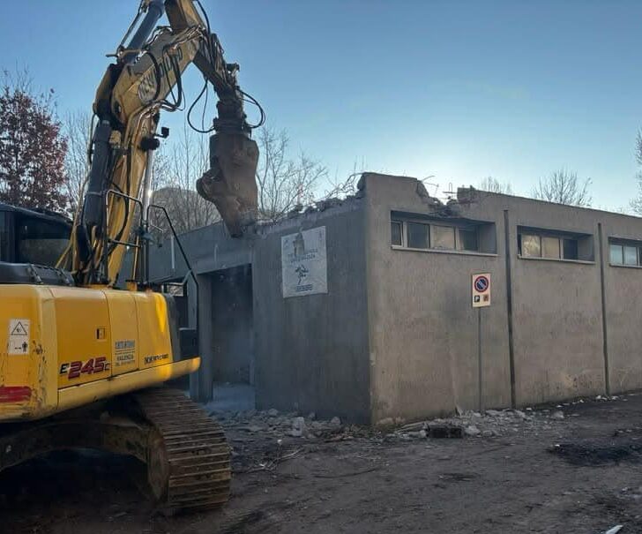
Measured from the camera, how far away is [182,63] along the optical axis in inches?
348

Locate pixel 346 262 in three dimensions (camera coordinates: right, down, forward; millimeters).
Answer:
(417, -73, 10648)

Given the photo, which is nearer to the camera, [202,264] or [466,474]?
[466,474]

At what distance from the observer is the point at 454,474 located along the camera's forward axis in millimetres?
7527

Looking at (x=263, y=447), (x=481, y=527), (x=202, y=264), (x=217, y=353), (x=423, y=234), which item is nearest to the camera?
(x=481, y=527)

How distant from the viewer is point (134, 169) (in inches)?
289

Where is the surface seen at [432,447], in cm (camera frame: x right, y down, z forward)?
(157, 253, 902)

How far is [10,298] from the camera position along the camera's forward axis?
451 cm

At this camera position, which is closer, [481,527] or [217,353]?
[481,527]

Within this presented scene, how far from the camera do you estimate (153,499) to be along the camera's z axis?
6418mm

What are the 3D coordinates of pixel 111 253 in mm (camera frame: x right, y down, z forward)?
(-2227, -141, 6828)

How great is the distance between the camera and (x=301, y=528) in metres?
5.68

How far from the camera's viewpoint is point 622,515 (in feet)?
19.3

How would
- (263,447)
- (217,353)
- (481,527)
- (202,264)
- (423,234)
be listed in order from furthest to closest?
(217,353) > (202,264) > (423,234) > (263,447) > (481,527)

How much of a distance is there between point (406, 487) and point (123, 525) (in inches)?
117

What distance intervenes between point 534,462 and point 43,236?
6.41m

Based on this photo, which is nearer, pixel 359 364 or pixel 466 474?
pixel 466 474

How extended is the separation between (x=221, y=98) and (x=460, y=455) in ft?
24.0

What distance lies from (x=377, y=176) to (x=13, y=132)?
17504mm

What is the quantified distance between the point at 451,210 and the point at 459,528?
697 centimetres

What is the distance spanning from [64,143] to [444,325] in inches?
716

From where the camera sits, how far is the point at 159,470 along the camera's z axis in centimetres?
603

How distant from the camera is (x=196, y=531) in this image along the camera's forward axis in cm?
561
